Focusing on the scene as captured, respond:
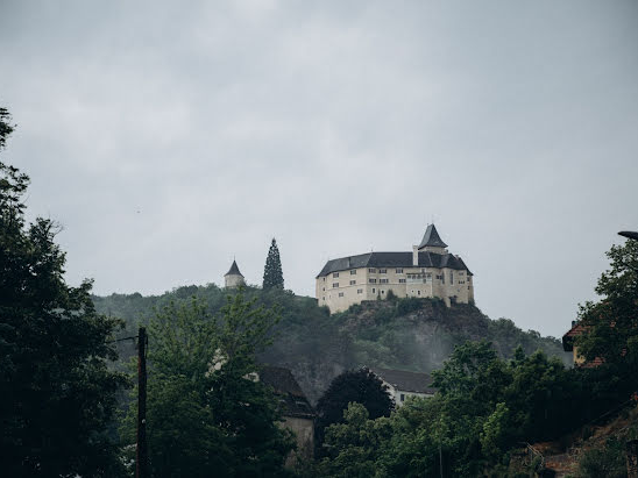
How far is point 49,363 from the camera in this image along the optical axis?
25.2 metres

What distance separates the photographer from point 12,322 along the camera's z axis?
83.4 ft

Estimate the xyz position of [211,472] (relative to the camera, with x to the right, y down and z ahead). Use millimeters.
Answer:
(-5479, 11908, 36269)

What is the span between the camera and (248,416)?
40444 mm

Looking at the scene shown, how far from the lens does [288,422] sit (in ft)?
214

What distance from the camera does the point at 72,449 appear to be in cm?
2591

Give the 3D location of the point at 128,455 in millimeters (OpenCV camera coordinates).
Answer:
(-9109, 10364, 34146)

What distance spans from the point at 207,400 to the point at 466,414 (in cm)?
1601

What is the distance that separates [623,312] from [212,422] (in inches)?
890

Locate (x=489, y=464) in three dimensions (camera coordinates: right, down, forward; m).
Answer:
(8.69, 11.50, 36.17)

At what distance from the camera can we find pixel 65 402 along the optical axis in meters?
26.1

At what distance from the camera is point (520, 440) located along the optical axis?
35.3 meters

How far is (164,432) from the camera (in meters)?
34.8

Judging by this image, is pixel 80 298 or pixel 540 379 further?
pixel 540 379

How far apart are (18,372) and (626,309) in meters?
29.3

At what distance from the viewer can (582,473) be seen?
27.7 meters

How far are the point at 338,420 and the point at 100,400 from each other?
51090 millimetres

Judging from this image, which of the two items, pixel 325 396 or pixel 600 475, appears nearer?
pixel 600 475

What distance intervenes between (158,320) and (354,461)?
26232mm

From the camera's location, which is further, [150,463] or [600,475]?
[150,463]

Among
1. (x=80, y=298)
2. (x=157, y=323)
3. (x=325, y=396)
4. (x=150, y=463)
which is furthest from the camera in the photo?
(x=325, y=396)

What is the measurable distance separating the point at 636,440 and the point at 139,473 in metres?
16.5

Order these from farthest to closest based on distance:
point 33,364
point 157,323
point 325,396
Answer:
point 325,396
point 157,323
point 33,364
